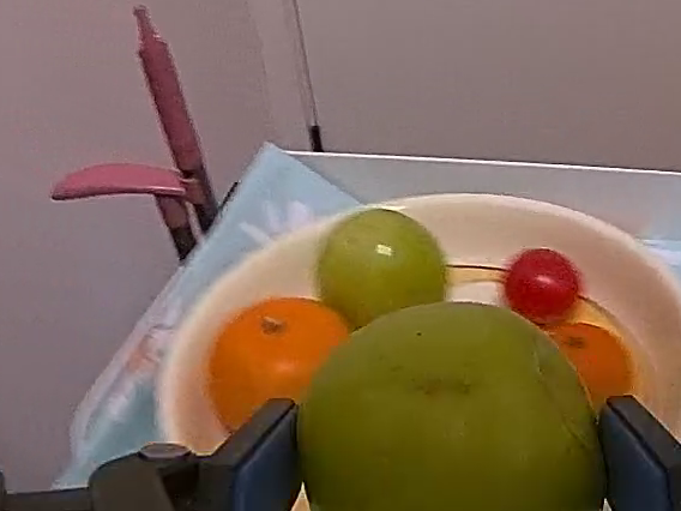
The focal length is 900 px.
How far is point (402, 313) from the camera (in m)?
0.145
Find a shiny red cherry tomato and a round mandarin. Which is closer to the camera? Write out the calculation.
Shiny red cherry tomato: at (542, 283), depth ≈ 35.4 cm
Round mandarin: at (272, 359), depth ≈ 30.1 cm
Comparison: 30.1 < 35.4
Closer to the camera: round mandarin
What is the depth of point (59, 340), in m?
0.958
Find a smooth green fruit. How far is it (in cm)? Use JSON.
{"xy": [380, 263], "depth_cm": 33.9}
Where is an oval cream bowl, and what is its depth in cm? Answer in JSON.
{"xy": [674, 317], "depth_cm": 32.6}
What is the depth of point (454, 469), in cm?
12.4
